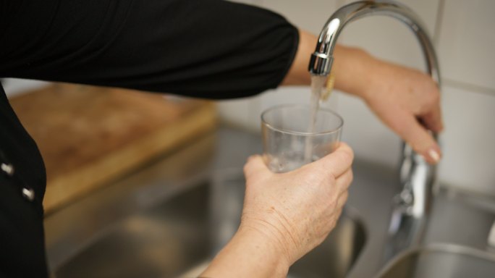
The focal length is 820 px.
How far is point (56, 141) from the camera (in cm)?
111.0
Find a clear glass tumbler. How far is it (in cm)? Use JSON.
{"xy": [298, 135], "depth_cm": 77.4}
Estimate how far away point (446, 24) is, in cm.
98.1
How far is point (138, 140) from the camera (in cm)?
112.6
